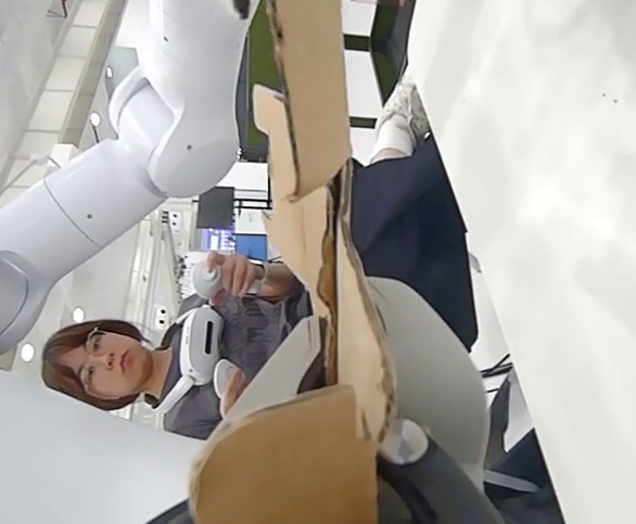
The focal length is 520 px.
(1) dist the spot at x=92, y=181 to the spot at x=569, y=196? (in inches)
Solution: 17.5
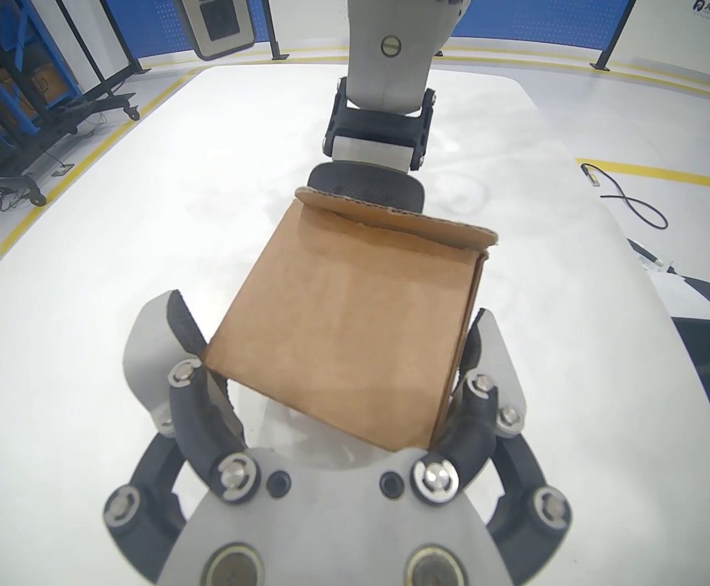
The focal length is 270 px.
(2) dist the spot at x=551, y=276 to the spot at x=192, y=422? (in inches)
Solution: 10.1
